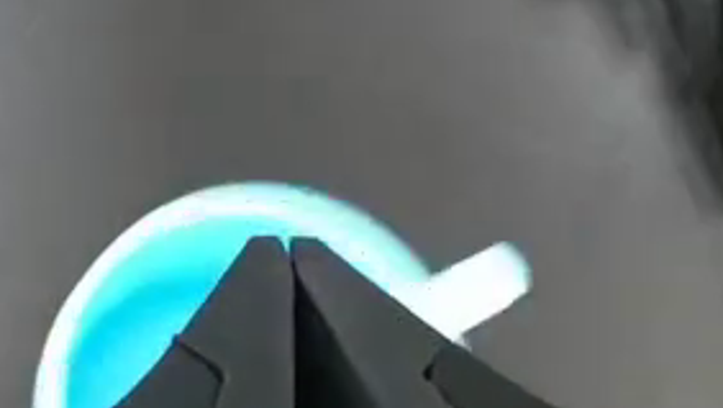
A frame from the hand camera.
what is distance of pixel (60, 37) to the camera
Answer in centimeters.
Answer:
I'd say 27.6 centimeters.
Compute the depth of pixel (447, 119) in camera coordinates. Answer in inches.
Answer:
Depth: 12.8 inches.
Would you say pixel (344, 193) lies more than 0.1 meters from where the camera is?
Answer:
Yep.
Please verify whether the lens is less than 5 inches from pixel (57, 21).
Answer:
Nope.
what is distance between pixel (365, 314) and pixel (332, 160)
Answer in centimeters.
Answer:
Estimated: 21.9 centimeters.
